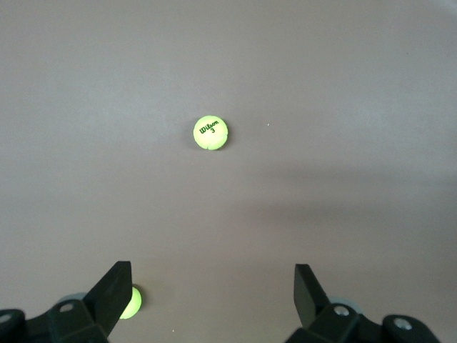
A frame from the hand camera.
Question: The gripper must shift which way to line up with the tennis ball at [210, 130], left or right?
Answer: left

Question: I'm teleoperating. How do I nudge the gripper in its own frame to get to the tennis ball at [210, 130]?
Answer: left: 3.0 cm, up: 11.4 cm and forward: 38.2 cm

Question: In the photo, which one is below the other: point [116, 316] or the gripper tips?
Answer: point [116, 316]

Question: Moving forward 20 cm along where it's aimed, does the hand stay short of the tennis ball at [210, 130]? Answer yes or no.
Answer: yes

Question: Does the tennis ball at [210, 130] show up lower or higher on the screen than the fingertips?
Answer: higher

